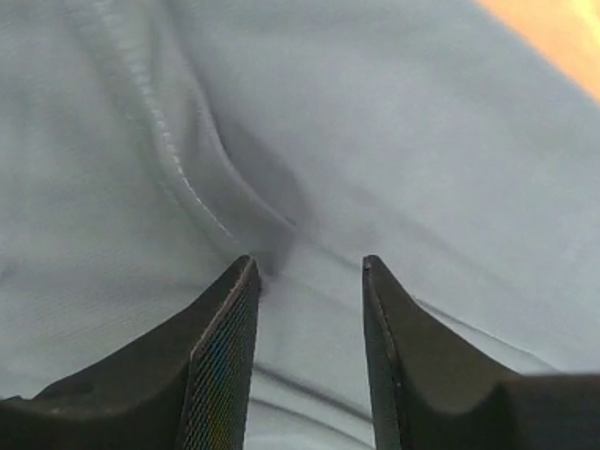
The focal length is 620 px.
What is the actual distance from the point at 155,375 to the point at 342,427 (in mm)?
141

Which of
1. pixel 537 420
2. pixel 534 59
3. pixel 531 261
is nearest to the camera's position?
pixel 537 420

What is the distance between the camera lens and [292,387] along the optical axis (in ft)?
0.66

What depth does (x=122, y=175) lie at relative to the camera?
6.22 inches

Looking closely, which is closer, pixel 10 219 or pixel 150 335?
pixel 150 335

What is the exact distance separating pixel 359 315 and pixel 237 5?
0.10 meters

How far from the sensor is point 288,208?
7.01 inches

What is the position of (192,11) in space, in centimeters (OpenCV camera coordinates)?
(-2.7, -5.4, 15.6)

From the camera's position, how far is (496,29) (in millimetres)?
180

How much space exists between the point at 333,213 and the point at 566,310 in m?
0.10

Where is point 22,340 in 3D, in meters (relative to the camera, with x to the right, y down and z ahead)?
(-0.073, 0.031, 0.169)

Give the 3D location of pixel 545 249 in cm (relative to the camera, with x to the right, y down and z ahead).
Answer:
(8.3, 0.8, 20.6)

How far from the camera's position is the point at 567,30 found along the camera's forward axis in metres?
0.19

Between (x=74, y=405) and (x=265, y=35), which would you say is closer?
(x=74, y=405)

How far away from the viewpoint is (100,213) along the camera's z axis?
16.0 centimetres

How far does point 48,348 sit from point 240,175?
0.07 m

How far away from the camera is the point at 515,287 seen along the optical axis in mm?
208

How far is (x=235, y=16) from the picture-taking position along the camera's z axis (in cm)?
15.9

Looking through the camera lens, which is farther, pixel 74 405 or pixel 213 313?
pixel 213 313

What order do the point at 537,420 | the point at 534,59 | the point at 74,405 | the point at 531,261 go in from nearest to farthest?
the point at 537,420, the point at 74,405, the point at 534,59, the point at 531,261

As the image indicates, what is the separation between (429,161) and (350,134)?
0.089ft

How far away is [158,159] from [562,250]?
0.453ft

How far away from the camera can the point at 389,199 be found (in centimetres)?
18.8
